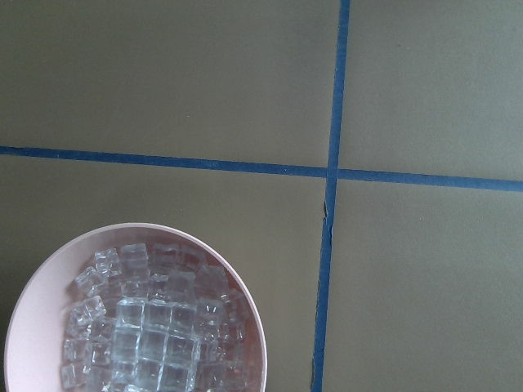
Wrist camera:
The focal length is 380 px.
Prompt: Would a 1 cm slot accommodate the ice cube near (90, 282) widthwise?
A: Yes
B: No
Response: B

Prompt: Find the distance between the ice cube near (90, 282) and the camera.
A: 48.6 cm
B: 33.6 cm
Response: B

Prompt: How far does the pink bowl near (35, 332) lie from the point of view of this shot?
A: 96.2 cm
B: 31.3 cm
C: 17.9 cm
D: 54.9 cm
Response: B

